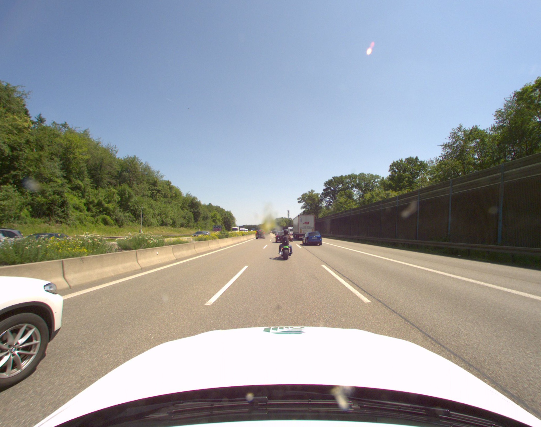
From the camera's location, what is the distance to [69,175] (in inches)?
1959

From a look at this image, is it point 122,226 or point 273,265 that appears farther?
point 122,226

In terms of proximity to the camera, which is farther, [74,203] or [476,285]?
[74,203]

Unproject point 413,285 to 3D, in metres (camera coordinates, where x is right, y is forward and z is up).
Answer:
(3.93, 6.63, -1.95)

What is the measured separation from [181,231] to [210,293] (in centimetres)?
7536

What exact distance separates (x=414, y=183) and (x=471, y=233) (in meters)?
63.3

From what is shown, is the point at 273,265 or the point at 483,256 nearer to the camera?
the point at 273,265

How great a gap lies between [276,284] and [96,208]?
52998 mm

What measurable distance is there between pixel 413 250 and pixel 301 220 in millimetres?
22071

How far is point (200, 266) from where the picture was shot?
37.0 feet

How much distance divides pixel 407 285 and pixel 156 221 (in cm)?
6547

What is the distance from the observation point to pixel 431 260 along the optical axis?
1168 centimetres

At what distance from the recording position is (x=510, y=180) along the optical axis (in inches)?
496

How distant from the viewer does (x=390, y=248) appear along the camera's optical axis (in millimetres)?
19492

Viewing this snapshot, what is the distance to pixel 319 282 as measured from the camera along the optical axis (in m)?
7.21

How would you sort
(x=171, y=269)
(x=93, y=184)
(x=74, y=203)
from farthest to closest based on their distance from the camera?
(x=93, y=184), (x=74, y=203), (x=171, y=269)

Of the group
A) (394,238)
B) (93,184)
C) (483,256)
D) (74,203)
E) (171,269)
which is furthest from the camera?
(93,184)

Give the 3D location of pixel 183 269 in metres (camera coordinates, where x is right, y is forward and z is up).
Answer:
(-3.65, 10.63, -2.34)

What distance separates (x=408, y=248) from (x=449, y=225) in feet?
10.4

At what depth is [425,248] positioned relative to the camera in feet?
57.7

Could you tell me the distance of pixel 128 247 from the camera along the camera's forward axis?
12.5 m

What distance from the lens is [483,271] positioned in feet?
27.6

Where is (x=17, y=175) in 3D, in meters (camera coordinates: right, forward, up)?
(-34.64, 36.50, 5.03)
